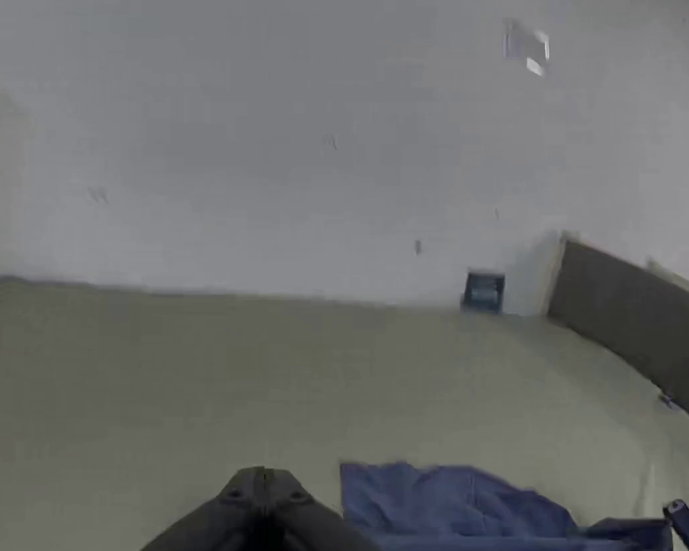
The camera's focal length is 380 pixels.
Range to the surface at [265, 276]? Use centimeters.
approximately 111.4 cm
Range to the surface at [74, 449]? Use centimeters.
approximately 35.2 cm
Range to the surface at [245, 0]? Use centimeters.
approximately 88.1 cm
Range to the surface at [553, 299]? Use centimeters.
approximately 130.4 cm
Range to the surface at [467, 362]? Use centimeters.
approximately 83.7 cm
Range to the surface at [432, 316]? Use centimeters.
approximately 113.2 cm
What's the range from the camera to the surface at [209, 255]? Use centimeters.
approximately 105.0 cm
